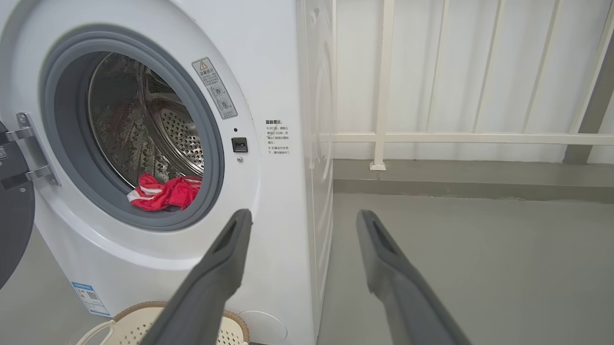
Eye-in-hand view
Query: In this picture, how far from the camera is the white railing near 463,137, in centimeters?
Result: About 116.6 centimeters.
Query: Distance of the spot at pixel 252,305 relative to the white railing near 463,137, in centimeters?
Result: Around 110.1 centimeters, point to point.
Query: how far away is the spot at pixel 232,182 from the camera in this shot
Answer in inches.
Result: 16.0 inches from the camera.
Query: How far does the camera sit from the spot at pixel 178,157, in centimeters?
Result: The depth is 82.3 centimeters.
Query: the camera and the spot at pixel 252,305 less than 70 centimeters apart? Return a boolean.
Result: True
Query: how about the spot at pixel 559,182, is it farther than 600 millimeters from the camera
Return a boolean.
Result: True
